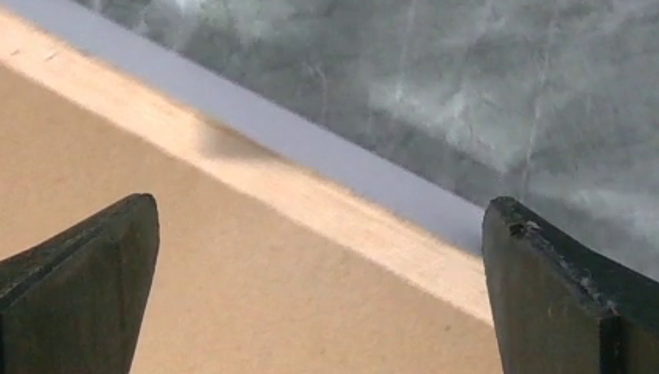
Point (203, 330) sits 19.8 centimetres from the camera.
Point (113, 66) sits 16.2 centimetres from the camera.
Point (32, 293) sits 9.4 centimetres from the camera.
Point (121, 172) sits 18.2 centimetres from the camera.
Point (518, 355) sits 12.0 centimetres from the camera.
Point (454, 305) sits 16.2 centimetres from the camera.
